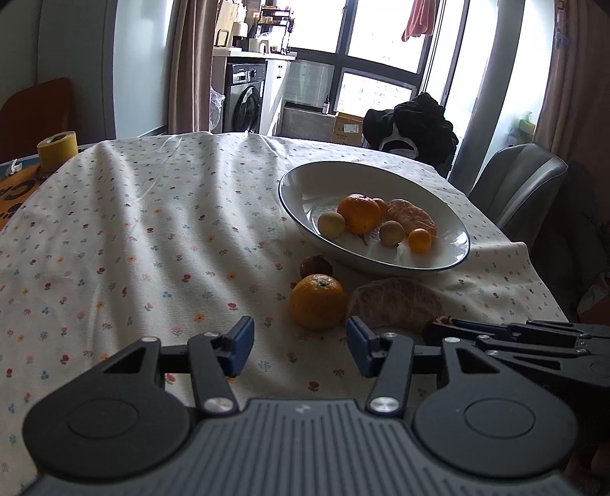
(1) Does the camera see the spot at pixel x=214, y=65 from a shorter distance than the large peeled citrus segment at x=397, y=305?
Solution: No.
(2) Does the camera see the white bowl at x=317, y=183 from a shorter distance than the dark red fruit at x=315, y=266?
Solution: No.
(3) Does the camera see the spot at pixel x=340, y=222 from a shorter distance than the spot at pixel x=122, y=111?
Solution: Yes.
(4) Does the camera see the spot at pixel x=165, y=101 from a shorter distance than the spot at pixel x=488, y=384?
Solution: No.
